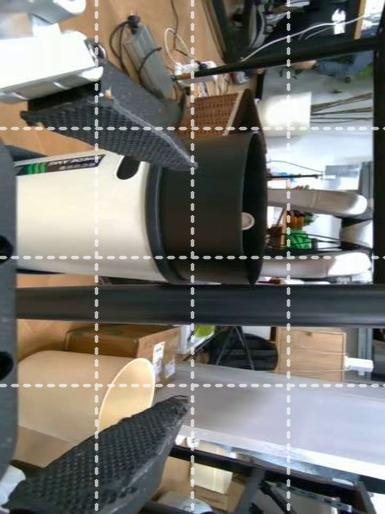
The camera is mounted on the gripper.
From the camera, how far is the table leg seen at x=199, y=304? 27.0 cm.
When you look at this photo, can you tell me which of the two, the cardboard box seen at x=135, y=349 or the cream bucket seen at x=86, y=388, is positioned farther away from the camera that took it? The cardboard box.
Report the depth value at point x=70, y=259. 35.4 cm.
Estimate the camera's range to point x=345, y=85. 281.0 cm.
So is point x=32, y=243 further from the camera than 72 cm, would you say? No.
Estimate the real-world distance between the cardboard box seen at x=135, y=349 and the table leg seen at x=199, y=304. 57.4 cm.
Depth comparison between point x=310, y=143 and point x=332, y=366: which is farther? Point x=310, y=143.
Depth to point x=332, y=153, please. 270.4 cm.
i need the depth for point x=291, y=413 77.2 cm.
